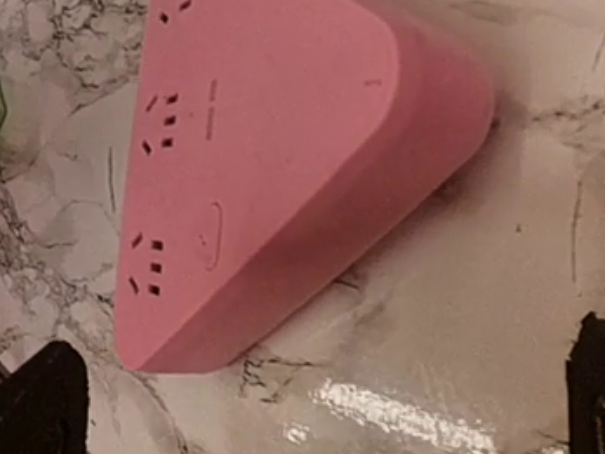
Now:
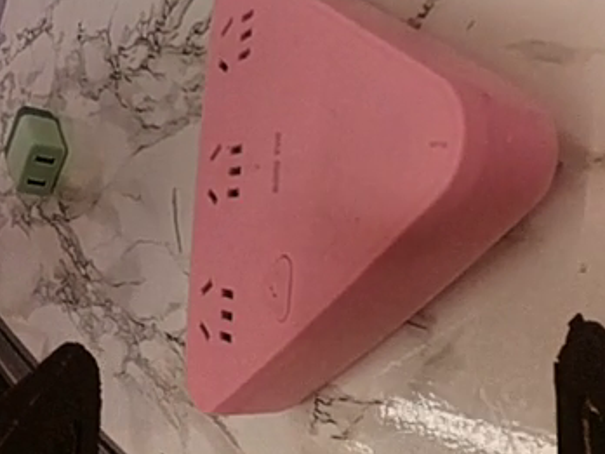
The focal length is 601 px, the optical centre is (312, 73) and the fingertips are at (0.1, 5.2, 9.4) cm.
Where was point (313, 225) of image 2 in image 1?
[245, 171]
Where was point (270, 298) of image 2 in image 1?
[199, 246]
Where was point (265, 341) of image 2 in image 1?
[193, 292]
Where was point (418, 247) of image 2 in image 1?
[350, 191]
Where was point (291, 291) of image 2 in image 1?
[220, 238]
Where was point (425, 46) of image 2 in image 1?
out of view
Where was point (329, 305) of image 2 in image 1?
[259, 250]
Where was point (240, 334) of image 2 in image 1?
[168, 286]
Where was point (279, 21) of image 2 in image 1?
out of view
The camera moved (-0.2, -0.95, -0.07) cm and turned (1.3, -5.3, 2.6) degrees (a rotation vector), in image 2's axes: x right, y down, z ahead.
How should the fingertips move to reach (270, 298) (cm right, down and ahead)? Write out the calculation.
Same point in image 1: (199, 246)
Lens distortion: too large to triangulate
Depth ≈ 14.1 cm
Right of the camera ≈ -1.0 cm
Down from the camera ≈ 5.5 cm
From the fingertips = (right, down, depth) - fingertips = (-1.0, 5.5, 14.1) - (0.1, 5.2, 9.4) = (-1.1, 0.3, 4.7) cm
If I closed now, would that point be between the fingertips? no
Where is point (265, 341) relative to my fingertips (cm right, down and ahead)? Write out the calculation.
Same point in image 1: (193, 292)
Lens distortion: too large to triangulate
Depth ≈ 14.0 cm
Right of the camera ≈ -1.2 cm
Down from the camera ≈ 6.7 cm
From the fingertips = (right, down, depth) - fingertips = (-1.2, 6.7, 14.0) - (0.1, 5.2, 9.4) = (-1.3, 1.5, 4.6) cm
If I closed now, would that point be between the fingertips? no
